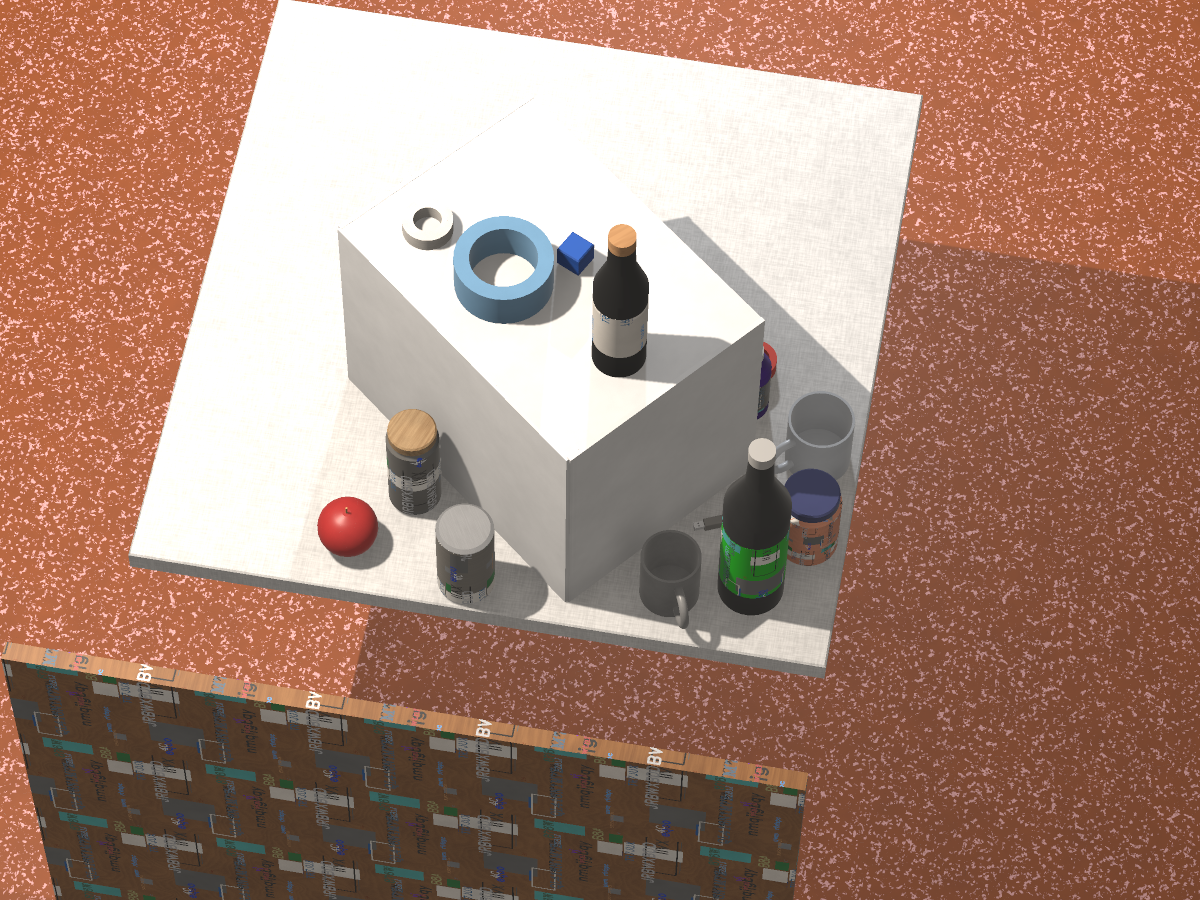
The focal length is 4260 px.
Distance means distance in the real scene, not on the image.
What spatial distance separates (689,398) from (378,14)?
85.1 centimetres

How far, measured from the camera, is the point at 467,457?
15.846 feet

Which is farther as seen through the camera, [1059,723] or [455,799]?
[1059,723]

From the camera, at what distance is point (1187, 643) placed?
5.624m

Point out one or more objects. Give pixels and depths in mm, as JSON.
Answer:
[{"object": "can", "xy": [465, 553], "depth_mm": 4745}]

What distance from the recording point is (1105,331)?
19.278 ft

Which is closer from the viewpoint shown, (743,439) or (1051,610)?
(743,439)

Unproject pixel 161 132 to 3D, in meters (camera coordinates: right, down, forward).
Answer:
(-0.621, -0.450, 6.030)

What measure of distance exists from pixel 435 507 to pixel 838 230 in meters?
0.615

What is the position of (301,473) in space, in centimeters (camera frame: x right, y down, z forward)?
(-34.6, 2.7, 493.5)

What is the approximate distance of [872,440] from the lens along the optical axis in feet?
18.964

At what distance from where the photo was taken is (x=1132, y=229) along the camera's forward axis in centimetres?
596.4

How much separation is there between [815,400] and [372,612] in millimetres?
944

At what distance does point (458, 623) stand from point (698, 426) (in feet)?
3.129

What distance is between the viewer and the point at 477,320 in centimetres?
467.5

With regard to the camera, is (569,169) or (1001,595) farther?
(1001,595)

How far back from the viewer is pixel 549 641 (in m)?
5.614

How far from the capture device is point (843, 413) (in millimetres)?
4916
